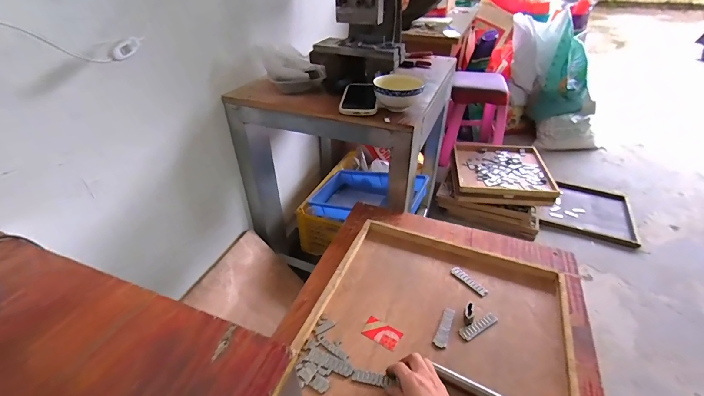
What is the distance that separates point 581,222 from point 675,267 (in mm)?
347

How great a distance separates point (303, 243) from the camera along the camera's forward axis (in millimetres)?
1211

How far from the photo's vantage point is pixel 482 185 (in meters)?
1.46

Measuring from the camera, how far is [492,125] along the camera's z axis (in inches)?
81.00

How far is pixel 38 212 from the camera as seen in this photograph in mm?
518

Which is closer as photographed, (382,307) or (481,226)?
(382,307)

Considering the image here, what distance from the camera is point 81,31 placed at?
1.735 feet

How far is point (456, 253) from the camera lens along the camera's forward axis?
0.68m

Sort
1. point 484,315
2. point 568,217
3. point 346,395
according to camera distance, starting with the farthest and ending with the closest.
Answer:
1. point 568,217
2. point 484,315
3. point 346,395

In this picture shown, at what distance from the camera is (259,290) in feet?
3.27

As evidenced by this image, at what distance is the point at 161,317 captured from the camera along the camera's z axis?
1.097ft

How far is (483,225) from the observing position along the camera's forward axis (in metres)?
1.54

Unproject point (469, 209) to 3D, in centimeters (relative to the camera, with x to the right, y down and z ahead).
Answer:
(54.0, 5.3, 149.8)

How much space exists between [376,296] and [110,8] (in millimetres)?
688

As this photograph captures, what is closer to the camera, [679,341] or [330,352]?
[330,352]

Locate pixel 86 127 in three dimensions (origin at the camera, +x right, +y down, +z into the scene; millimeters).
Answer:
(-454, -121, 559)

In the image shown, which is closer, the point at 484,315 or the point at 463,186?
the point at 484,315

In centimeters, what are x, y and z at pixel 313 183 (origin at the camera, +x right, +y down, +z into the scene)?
(-17.0, -6.3, 145.9)

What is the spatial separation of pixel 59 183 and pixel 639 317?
1655 millimetres

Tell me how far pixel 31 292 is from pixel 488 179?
150.2 centimetres

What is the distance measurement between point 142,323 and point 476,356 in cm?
46.0

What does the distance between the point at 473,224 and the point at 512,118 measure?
111.1 cm

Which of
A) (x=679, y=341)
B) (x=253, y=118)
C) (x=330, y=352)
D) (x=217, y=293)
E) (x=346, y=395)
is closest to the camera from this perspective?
(x=346, y=395)
